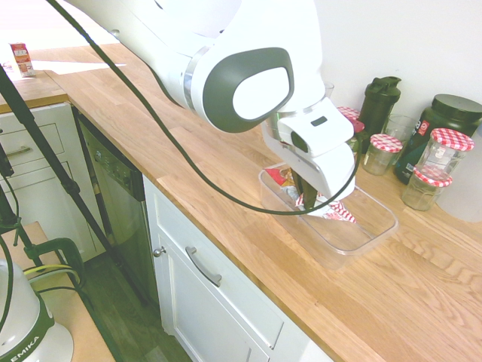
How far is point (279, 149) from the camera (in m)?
0.490
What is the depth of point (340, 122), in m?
0.361
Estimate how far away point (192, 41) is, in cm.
35.1
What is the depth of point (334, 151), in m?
0.365
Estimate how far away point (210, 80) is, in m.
0.287
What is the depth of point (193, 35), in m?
0.363
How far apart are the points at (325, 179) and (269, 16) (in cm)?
19.7
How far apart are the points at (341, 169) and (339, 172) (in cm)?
0.5
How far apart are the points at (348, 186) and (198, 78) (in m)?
0.233
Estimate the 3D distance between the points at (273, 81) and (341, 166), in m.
0.142
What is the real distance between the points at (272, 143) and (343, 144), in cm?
15.8
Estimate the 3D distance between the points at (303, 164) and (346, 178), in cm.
7.1
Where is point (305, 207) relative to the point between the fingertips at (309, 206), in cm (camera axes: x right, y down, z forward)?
-0.9, 0.2, -1.0
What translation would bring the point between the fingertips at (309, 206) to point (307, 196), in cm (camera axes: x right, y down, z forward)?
-1.1, -2.0, -3.8
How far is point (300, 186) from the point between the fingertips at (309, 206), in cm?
5.7
